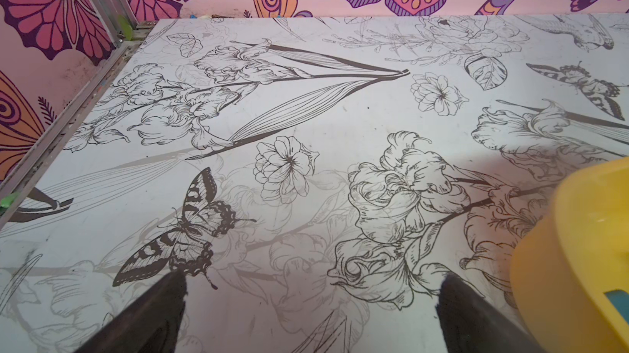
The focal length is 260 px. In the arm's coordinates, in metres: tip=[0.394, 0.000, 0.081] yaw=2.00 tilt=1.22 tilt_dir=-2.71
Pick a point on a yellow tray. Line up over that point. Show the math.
Yellow tray: at (613, 236)
Going straight down, the gripper lands at: (316, 328)
Gap right in the image ~ 0.197 m
Gap up in the image ~ 0.045 m
Image right, in the arm's axes = (cos(yaw), sin(yaw)) = (cos(2.00), sin(2.00)) = (-0.416, 0.909)
Image up, in the arm's axes = (-sin(yaw), cos(yaw)) = (-0.909, -0.416)
Move = gap right * image right + gap up * image up = 0.197 * (-0.416, 0.909) + 0.045 * (-0.909, -0.416) = (-0.123, 0.160) m
New position = tip + move = (0.394, 0.000) + (-0.123, 0.160) = (0.271, 0.160) m
Distance to move = sqrt((-0.123)**2 + 0.160**2) = 0.202 m
Already lined up (within 0.02 m)? 0.202 >= 0.02, so no
